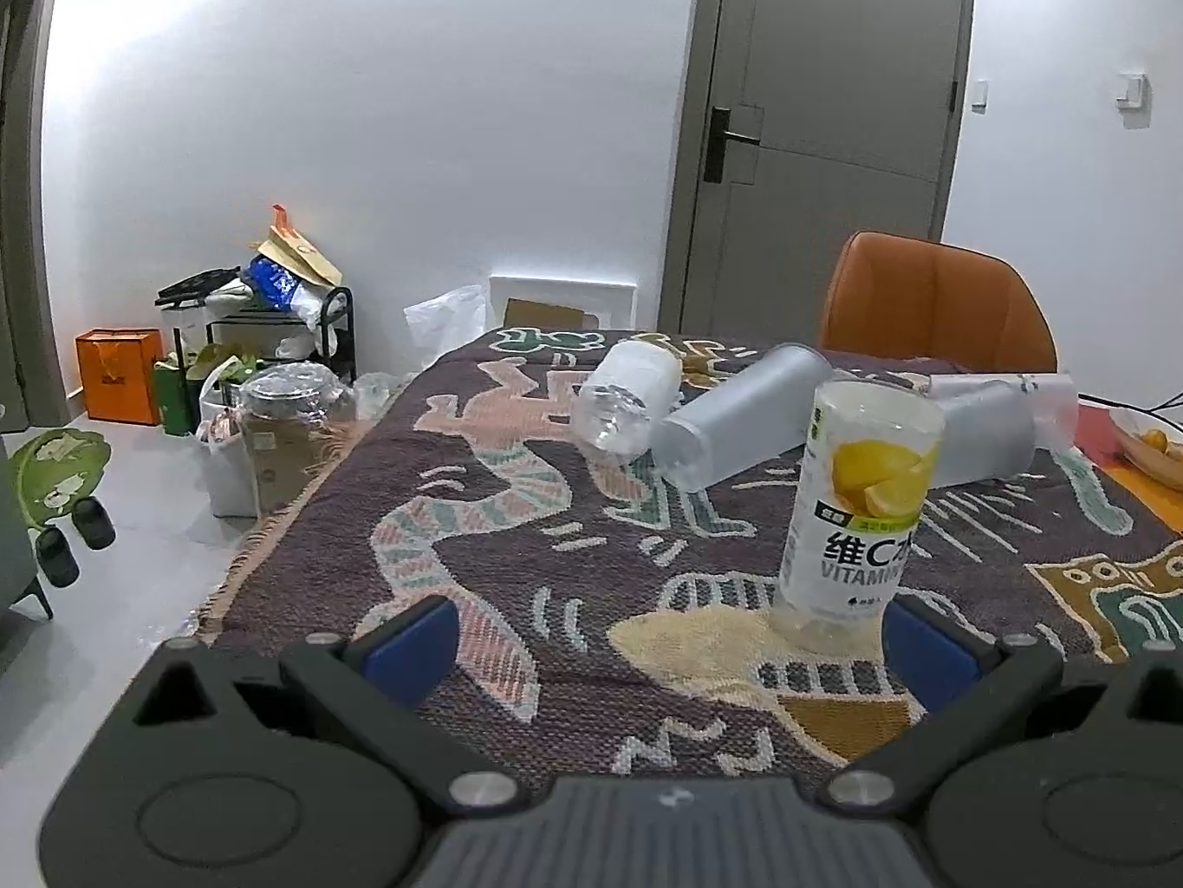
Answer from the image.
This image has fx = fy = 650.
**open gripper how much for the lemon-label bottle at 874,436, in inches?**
2.2

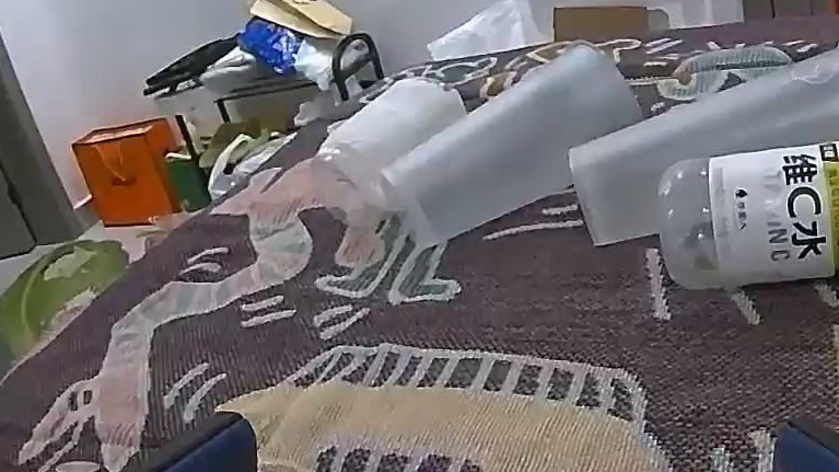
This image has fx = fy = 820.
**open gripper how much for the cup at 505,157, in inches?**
2.6

